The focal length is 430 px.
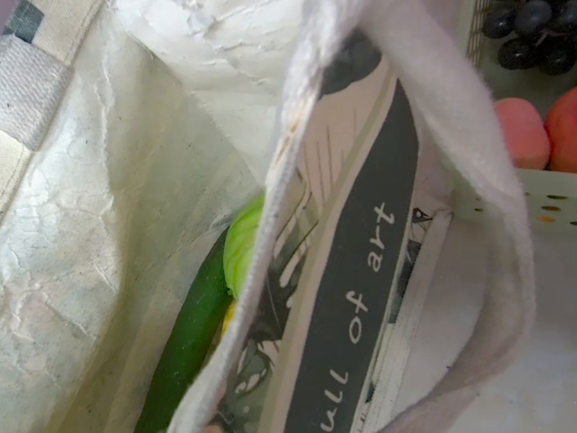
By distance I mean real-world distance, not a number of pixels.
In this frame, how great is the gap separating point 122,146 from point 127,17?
2.17 inches

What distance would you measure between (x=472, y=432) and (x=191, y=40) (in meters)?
0.25

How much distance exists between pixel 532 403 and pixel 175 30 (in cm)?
26.1

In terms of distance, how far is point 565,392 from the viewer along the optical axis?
0.896 feet

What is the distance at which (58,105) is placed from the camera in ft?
0.57

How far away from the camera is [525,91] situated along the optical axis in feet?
1.09

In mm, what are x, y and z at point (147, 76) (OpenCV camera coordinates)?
(-70, -65, 202)

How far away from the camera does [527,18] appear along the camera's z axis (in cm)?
30.6

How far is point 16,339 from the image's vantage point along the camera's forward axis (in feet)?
0.58

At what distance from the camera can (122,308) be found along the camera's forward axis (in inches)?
8.72

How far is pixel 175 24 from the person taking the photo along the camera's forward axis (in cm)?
18.0

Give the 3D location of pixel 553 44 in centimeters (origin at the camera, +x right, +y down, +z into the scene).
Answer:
(15.5, -10.0, 31.8)

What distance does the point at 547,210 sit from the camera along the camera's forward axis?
273 mm

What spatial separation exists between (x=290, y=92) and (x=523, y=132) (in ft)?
0.69

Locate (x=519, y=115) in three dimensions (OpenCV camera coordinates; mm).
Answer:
(112, -49, 260)

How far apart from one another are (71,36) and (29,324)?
0.414ft

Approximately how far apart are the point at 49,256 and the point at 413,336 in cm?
22.5

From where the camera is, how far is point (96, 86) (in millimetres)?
183
